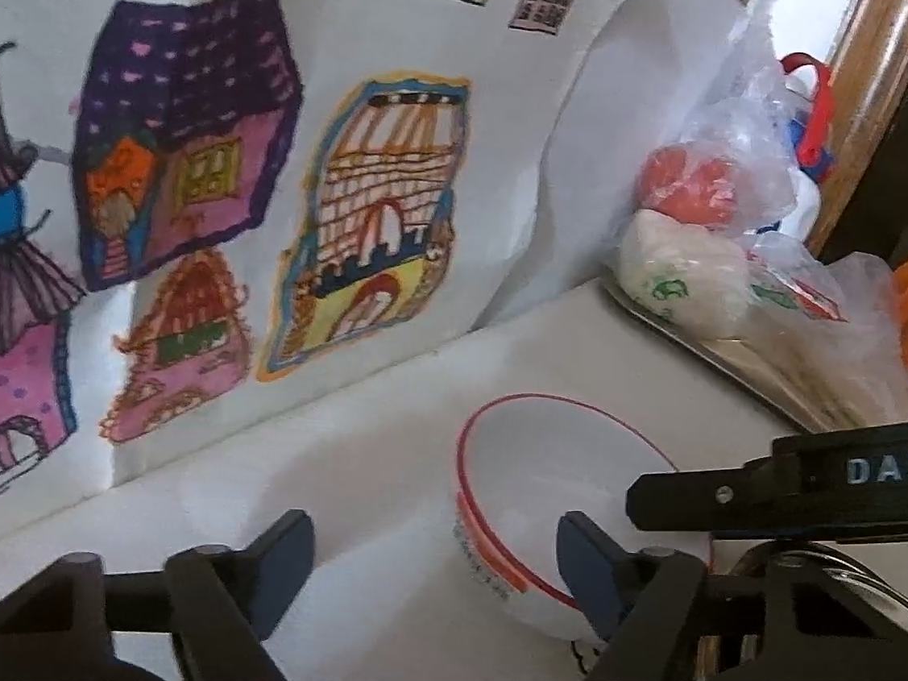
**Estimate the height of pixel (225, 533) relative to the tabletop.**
around 0 mm

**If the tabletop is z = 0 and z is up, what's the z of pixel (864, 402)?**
around 43 mm

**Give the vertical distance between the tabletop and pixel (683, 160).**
around 101 mm

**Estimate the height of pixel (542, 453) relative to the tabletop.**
around 27 mm

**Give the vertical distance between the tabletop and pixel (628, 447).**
around 38 mm

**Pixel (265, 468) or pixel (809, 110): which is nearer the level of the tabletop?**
pixel (265, 468)

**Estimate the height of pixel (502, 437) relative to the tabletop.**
around 32 mm

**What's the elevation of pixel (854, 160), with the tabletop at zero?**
around 174 mm

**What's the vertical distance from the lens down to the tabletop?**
around 145 mm

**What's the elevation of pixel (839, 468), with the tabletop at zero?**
around 88 mm

